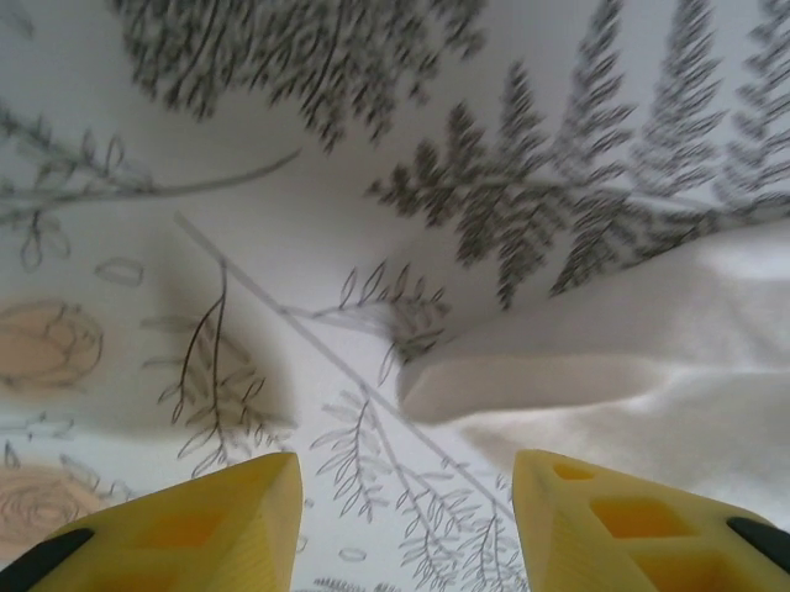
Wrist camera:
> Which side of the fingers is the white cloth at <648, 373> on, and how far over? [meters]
0.062 m right, more or less.
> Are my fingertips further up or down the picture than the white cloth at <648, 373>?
In the picture, the fingertips appear further down.
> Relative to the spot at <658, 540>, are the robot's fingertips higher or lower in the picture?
In the picture, the robot's fingertips appear higher than the spot at <658, 540>.
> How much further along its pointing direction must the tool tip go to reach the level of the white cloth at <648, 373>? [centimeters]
Approx. 3.2 cm.
